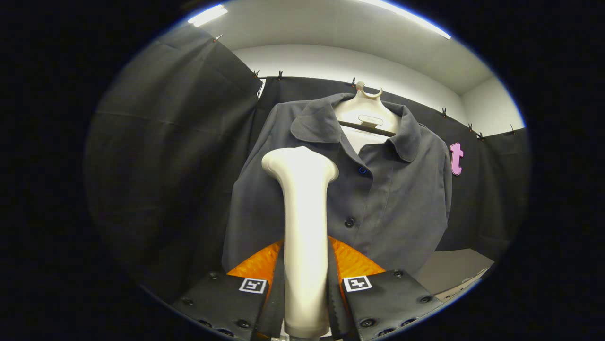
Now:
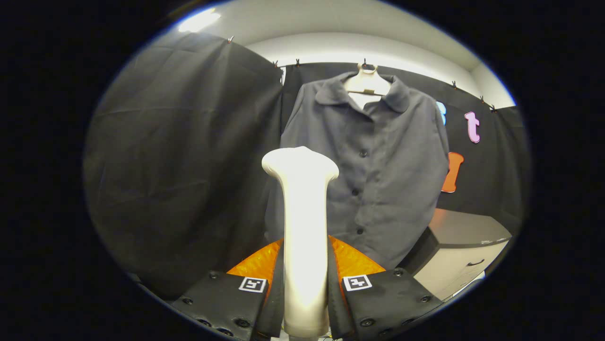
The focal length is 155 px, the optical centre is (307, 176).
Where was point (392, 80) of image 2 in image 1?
[401, 112]
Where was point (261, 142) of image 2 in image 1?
[224, 165]
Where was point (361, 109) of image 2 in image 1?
[355, 153]
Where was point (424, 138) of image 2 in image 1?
[429, 197]
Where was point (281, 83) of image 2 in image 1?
[257, 97]
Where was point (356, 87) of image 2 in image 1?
[350, 116]
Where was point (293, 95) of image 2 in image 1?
[265, 116]
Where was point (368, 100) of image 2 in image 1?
[367, 139]
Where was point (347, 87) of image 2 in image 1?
[338, 115]
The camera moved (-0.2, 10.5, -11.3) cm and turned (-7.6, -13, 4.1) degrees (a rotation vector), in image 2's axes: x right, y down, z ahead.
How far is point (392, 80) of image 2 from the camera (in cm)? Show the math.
Same point in image 1: (401, 112)
Lens distortion: too large to triangulate
Depth by eye ≈ 31.3 cm
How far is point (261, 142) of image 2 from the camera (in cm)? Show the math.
Same point in image 1: (224, 165)
Lens distortion: too large to triangulate
Depth by eye ≈ 103.4 cm
